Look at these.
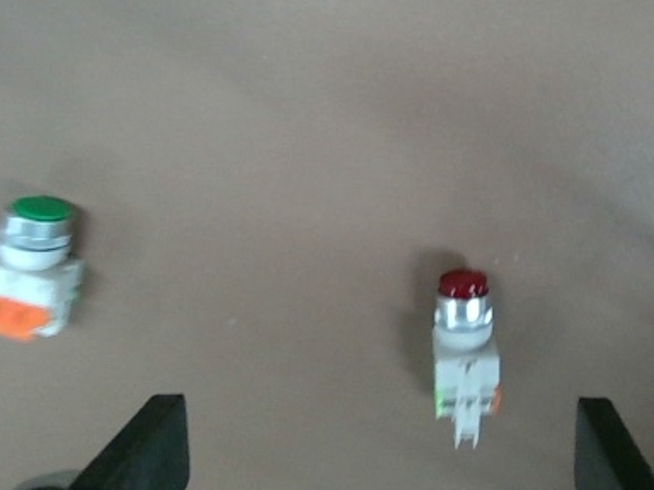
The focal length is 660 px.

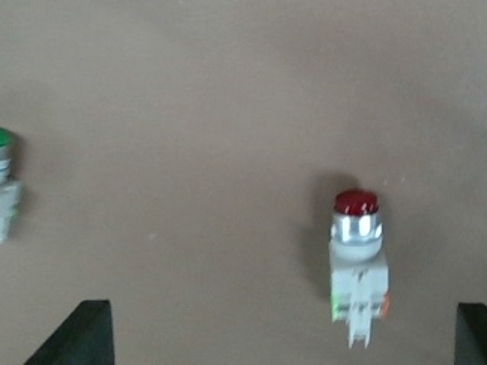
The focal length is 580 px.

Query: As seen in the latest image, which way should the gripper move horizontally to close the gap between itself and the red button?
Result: right
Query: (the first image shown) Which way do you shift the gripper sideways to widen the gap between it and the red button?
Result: left
